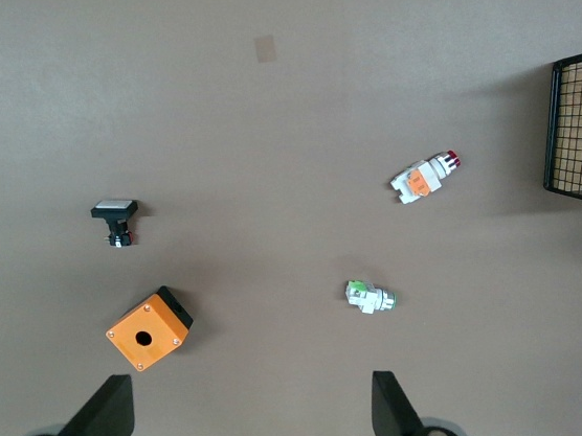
1. Estimate the camera's range to the green-capped button @ (370,297).
532mm
2. How much distance separates the camera from the surface at (228,390)?
607mm
3. What's the range from the camera to the surface at (46,70)?
500mm
